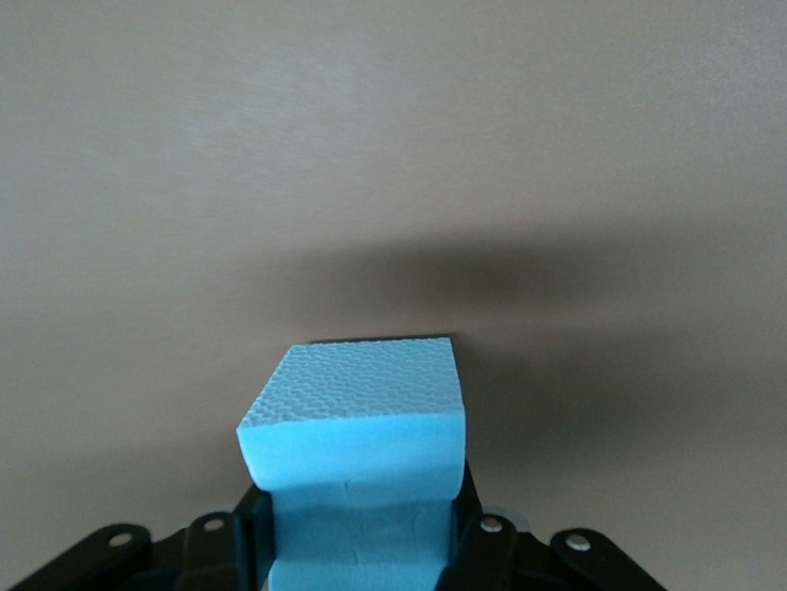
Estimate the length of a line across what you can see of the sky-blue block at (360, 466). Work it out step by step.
Physical size ≈ 5.4 cm
Endpoints: (250, 471), (463, 462)
Size in pixels = √((463 - 250)² + (471 - 462)²) = 213 px
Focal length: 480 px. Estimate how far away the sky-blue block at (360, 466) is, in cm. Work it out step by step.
Distance from the camera = focal length · physical size / size in pixels = 480 · 5.4 / 213 = 12.2 cm
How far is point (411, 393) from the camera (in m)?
0.13
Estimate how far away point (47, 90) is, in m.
0.15
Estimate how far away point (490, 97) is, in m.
0.16
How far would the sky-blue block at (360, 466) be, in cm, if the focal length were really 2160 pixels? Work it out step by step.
Distance from the camera = focal length · physical size / size in pixels = 2160 · 5.4 / 213 = 54.8 cm
